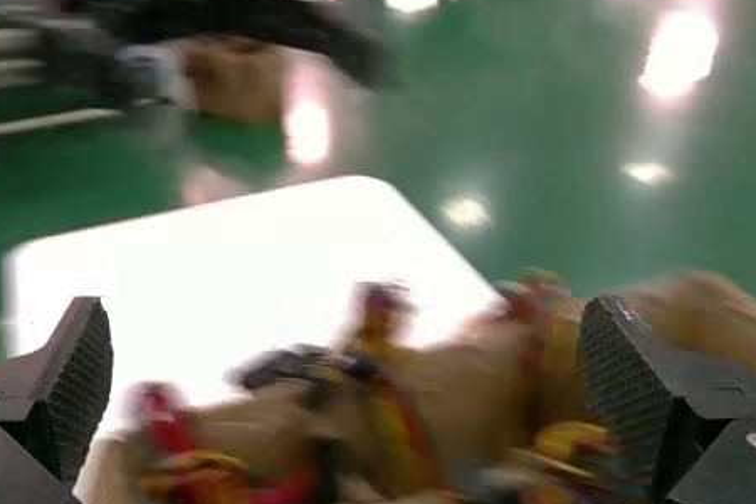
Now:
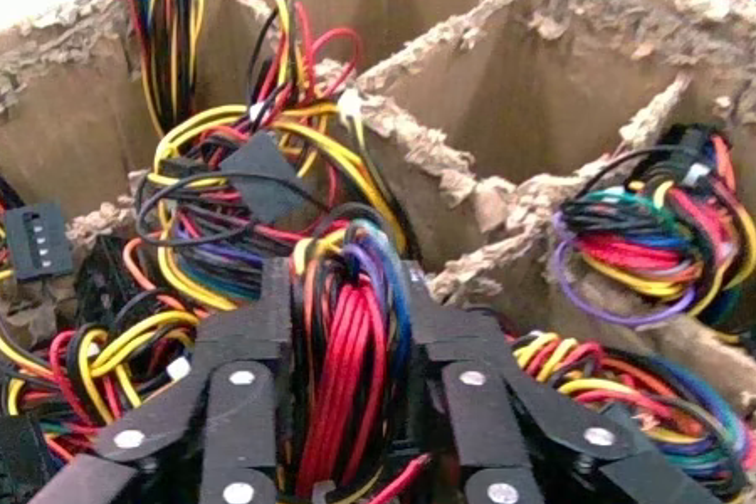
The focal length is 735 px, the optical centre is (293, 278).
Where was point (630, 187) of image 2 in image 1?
out of view
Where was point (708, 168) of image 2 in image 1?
out of view
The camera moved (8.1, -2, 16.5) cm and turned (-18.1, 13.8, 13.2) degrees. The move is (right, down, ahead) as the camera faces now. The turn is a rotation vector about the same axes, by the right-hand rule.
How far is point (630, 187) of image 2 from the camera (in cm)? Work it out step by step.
Match in image 1: out of view, so can't triangulate
Depth by eye: about 21.4 cm
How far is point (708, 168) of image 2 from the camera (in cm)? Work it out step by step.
Match in image 1: out of view, so can't triangulate
Depth by eye: about 20.0 cm
